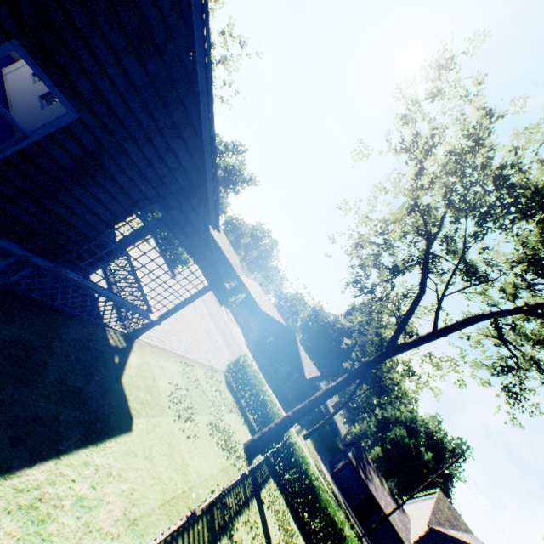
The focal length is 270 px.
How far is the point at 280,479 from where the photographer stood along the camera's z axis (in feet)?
50.3

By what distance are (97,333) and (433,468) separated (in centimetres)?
8045

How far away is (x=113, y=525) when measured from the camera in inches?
191

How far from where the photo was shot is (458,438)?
6825cm

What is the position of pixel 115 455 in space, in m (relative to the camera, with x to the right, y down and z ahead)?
(-3.35, 3.91, 5.81)

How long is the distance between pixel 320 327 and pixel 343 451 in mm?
24490

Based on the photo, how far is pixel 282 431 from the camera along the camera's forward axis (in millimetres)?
13078

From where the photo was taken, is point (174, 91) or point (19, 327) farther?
point (19, 327)

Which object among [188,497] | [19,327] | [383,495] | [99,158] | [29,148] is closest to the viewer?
[29,148]

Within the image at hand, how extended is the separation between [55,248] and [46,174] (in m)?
1.69

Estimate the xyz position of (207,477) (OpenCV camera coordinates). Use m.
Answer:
(-2.03, 6.49, 8.60)

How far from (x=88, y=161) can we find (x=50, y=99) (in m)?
7.21

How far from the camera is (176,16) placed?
159 inches

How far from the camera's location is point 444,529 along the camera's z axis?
107ft

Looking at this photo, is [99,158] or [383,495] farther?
[383,495]

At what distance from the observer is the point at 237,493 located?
31.6ft

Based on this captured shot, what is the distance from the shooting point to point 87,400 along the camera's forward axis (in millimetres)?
5996

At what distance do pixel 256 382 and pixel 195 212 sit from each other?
14.0 m

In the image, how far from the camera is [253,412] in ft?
54.6

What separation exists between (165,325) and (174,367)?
2682mm

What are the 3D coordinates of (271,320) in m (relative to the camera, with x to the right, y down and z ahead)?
(-0.07, 7.38, 41.81)

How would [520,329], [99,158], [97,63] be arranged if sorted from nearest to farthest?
[97,63] < [99,158] < [520,329]

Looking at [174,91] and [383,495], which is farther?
[383,495]
